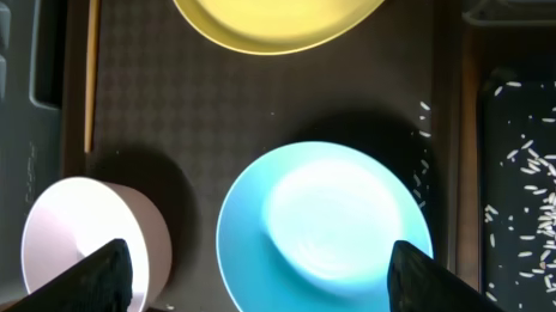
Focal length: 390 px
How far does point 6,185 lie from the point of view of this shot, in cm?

29.4cm

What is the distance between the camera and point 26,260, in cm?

28.9cm

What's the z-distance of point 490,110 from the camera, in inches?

9.1in

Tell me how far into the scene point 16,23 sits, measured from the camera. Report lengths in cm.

28.6cm

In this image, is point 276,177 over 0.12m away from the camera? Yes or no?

yes

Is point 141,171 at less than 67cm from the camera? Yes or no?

yes

